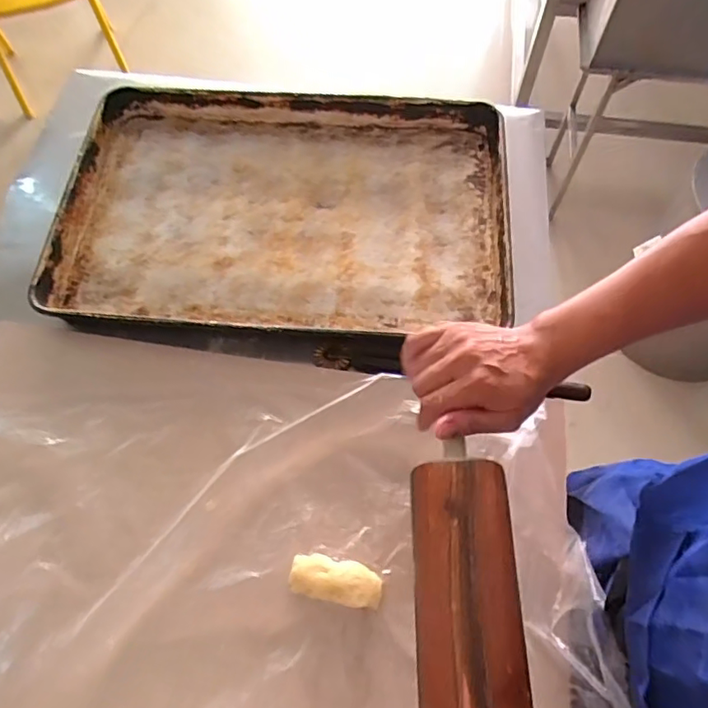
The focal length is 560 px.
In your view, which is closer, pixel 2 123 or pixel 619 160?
pixel 619 160

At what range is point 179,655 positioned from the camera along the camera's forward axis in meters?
0.541

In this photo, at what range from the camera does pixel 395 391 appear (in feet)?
2.096

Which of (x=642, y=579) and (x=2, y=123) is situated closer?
(x=642, y=579)

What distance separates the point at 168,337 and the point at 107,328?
3.41 inches

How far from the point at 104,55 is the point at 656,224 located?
211.0cm

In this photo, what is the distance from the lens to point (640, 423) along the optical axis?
5.303ft

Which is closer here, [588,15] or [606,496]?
[606,496]

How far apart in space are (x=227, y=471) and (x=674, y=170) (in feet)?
5.799

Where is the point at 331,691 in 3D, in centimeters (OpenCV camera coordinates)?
(-2.1, 31.9, 52.8)

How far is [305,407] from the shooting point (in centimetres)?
65.7

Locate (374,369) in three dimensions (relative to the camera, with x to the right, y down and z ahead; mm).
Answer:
(26, 19, 703)

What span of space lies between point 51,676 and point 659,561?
1.801 feet

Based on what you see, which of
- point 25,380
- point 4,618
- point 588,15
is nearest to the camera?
point 4,618

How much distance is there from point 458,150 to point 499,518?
62.0 centimetres

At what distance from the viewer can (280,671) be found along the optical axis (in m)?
0.538

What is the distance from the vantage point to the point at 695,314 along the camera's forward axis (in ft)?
1.499

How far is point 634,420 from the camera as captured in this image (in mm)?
1615

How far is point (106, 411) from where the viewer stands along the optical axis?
661 millimetres

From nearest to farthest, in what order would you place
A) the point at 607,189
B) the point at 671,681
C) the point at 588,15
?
the point at 671,681 → the point at 588,15 → the point at 607,189

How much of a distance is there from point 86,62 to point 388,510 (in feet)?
7.694

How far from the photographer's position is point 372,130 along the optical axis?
2.921 feet

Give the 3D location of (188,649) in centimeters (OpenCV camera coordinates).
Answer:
(-16.1, 28.7, 54.4)
